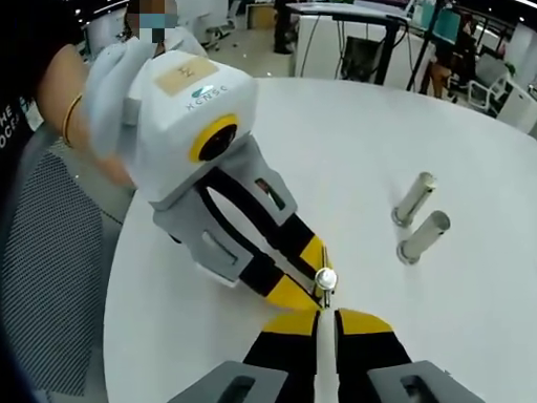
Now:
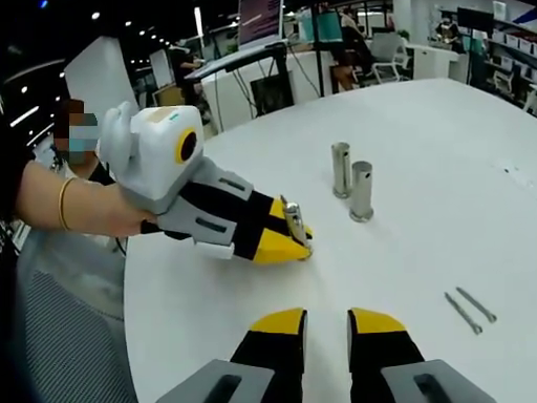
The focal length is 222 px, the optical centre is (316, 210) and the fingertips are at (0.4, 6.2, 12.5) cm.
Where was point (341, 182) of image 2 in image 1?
[407, 209]
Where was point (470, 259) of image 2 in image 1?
[473, 350]
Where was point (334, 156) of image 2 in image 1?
[415, 185]
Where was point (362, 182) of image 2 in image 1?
[431, 234]
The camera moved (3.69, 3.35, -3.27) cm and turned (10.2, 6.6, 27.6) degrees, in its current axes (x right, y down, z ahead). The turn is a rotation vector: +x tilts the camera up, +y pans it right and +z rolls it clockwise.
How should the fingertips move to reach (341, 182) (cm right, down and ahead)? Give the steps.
In image 1: (407, 209)
Lens distortion: too large to triangulate
Depth by eye: about 25.2 cm
Right of the camera = (x - centre x) * depth / focal length = (341 - 316) * 25.2 / 222 = 2.8 cm
Down from the camera = (y - centre y) * depth / focal length = (182 - 210) * 25.2 / 222 = -3.2 cm
Offset = (right, down, depth) - fingertips = (2.8, -3.2, 25.2) - (0.4, 6.2, 12.5) = (2.4, -9.4, 12.7) cm
Is that point where the fingertips would close? no
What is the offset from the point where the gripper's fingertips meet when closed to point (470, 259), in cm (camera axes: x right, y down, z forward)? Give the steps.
In image 1: (473, 350)
Lens distortion: too large to triangulate
Depth by eye: about 18.0 cm
Right of the camera: about 15.4 cm
Down from the camera: about 4.9 cm
Offset = (right, down, depth) - fingertips = (15.4, 4.9, 18.0) - (0.4, 6.2, 12.5) = (15.0, -1.3, 5.5) cm
Is that point where the fingertips would close? no
